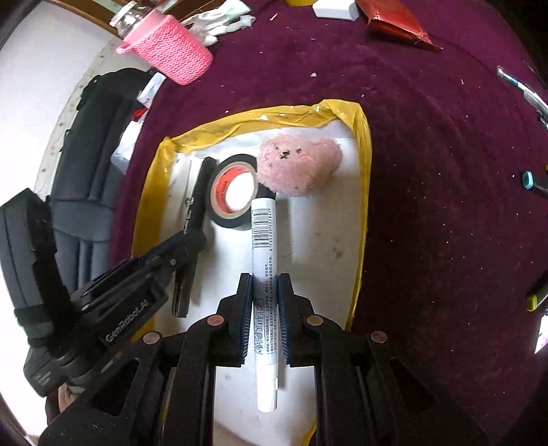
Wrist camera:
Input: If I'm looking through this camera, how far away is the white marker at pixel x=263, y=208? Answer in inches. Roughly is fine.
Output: 5in
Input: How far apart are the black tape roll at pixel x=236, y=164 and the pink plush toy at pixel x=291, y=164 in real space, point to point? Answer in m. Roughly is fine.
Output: 0.06m
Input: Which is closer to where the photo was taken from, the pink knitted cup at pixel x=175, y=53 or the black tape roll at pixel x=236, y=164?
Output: The black tape roll
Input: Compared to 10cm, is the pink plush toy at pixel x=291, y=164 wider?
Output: Nope
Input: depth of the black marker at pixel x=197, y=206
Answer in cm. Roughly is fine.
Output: 18cm
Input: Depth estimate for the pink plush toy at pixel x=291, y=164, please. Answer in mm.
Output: 124mm
